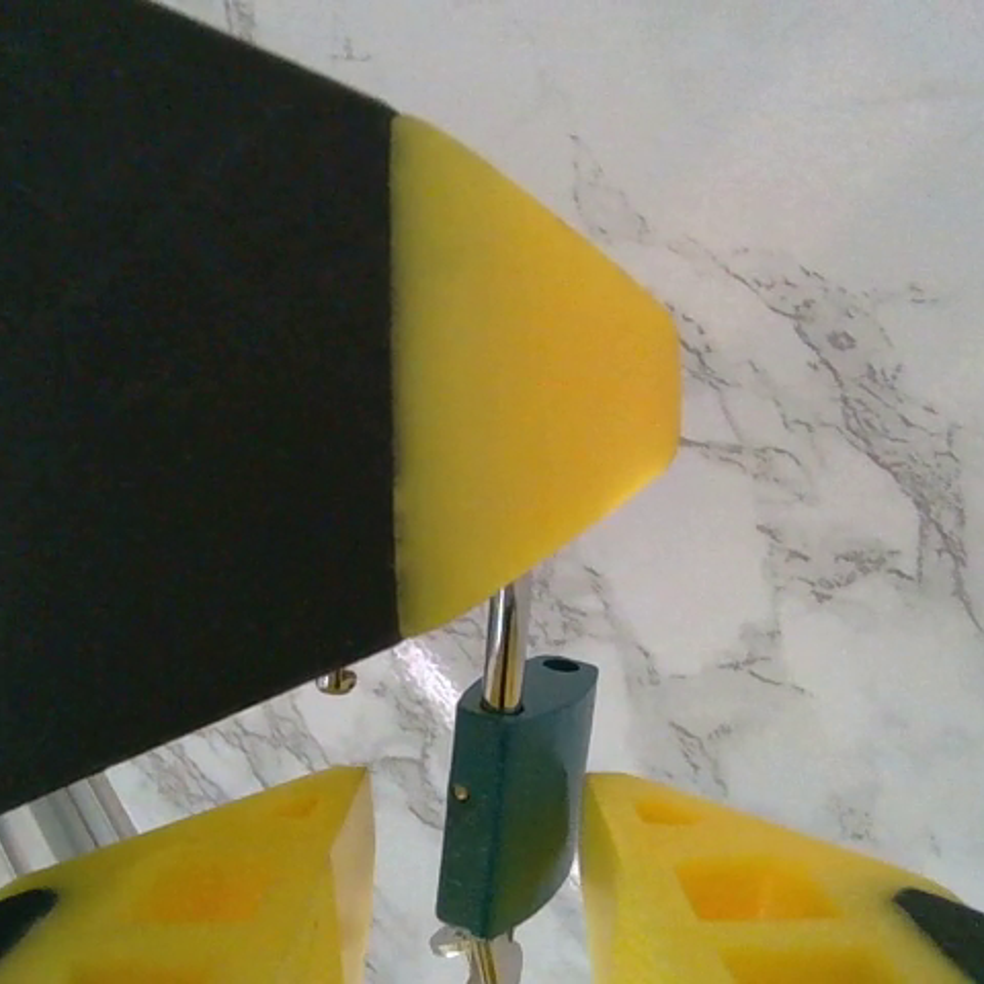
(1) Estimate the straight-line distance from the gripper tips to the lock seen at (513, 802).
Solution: 0.7 centimetres.
